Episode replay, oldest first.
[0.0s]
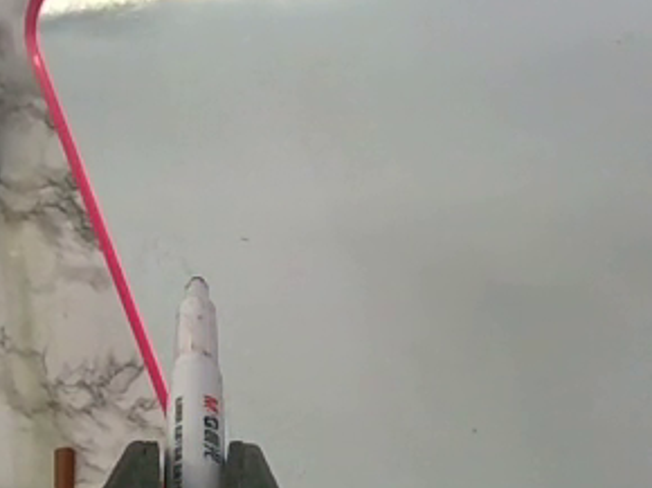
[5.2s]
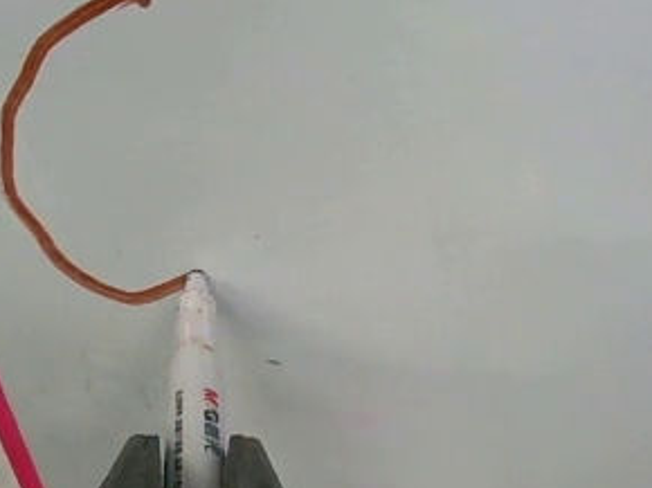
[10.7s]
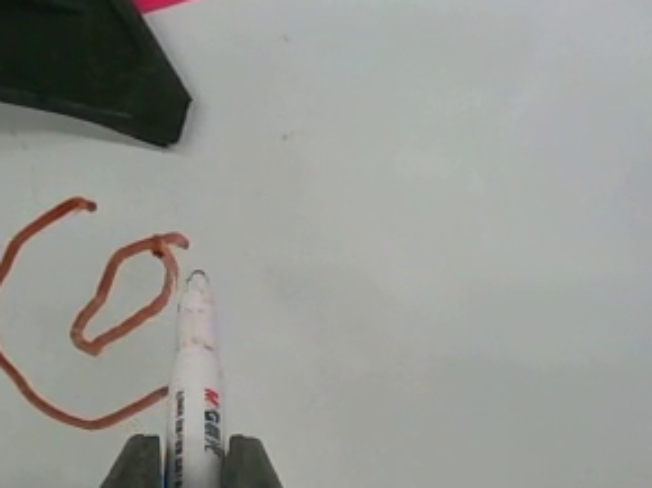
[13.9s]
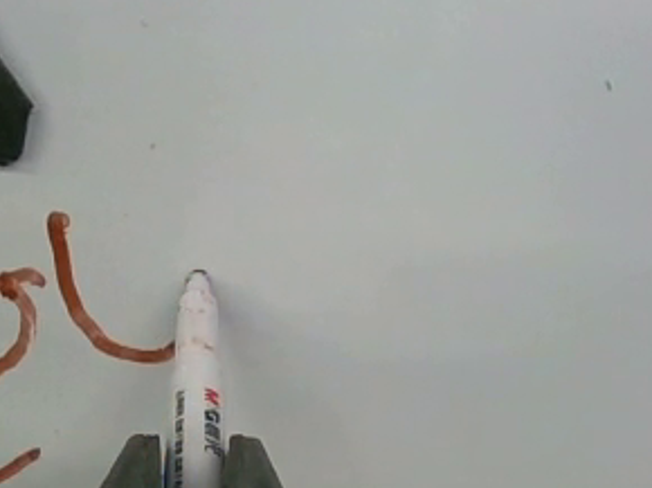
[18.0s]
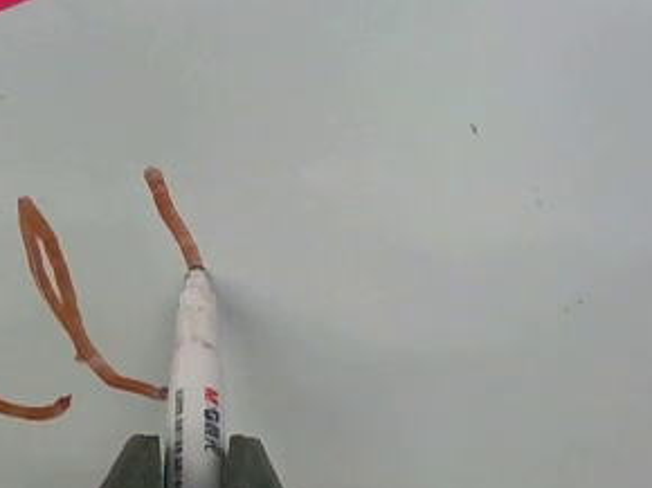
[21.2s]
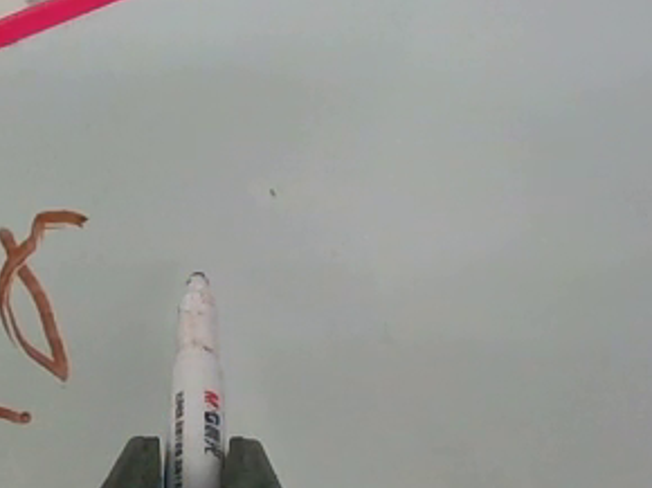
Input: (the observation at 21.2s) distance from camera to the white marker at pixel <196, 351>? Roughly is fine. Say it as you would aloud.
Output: six inches
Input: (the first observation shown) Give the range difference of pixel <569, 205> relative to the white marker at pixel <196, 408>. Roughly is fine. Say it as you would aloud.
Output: six inches
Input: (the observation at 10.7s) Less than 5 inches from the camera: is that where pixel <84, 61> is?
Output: nope
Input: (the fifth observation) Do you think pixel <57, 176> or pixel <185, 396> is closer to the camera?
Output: pixel <185, 396>
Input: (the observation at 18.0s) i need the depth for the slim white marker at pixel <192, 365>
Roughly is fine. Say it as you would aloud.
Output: six inches
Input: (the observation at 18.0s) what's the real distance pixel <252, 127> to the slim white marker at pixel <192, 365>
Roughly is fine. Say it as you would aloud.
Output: two inches
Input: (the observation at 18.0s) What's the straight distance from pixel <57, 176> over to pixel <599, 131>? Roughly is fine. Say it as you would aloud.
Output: four inches
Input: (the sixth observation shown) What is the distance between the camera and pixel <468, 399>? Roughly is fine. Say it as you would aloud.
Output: nine inches
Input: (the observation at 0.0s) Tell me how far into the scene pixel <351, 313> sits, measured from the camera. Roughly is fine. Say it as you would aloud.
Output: thirteen inches
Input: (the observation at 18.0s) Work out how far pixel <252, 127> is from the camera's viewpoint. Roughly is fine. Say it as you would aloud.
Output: seven inches
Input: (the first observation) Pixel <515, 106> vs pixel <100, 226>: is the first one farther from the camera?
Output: nope
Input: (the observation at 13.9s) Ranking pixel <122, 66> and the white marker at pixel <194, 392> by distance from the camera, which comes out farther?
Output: pixel <122, 66>
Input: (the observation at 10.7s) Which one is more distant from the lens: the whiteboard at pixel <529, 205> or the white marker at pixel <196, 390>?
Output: the whiteboard
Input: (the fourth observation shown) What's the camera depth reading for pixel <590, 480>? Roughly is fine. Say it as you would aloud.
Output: eight inches
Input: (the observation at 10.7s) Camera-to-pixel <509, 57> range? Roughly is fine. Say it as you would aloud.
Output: nine inches
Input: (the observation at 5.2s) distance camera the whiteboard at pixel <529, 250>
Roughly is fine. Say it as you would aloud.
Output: seven inches
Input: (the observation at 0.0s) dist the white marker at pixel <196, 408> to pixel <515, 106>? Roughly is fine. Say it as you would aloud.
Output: seven inches
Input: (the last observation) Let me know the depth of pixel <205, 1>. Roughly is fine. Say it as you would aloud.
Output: eight inches
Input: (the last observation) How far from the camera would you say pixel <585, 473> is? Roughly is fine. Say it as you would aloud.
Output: ten inches
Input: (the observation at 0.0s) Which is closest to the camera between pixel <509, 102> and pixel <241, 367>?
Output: pixel <509, 102>
